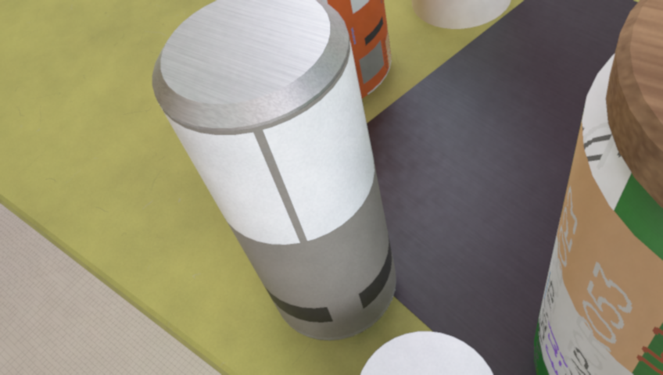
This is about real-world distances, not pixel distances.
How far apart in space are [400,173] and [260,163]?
147 millimetres

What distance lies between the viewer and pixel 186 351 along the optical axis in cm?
127.4

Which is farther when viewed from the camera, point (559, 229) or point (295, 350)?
point (295, 350)

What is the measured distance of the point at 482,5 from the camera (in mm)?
332

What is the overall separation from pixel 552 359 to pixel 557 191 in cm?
10.2

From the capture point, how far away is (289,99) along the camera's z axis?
0.138 m

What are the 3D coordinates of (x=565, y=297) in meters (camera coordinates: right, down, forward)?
(0.061, 0.029, 0.154)

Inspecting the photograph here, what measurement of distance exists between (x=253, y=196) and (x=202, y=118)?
0.096 feet

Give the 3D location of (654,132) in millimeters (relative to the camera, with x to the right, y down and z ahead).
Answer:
(54, -9, 98)

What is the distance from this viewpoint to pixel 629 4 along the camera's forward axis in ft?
1.080

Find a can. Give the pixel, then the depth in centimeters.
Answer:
(284, 155), 14.8 centimeters

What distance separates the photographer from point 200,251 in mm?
281

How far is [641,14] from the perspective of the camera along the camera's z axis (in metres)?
0.114

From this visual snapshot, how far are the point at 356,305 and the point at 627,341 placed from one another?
10.5 centimetres

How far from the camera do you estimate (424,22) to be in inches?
13.91

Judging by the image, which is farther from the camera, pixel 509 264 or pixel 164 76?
pixel 509 264

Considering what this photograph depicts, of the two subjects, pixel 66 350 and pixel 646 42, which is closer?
pixel 646 42

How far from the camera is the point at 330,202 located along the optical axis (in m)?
0.169
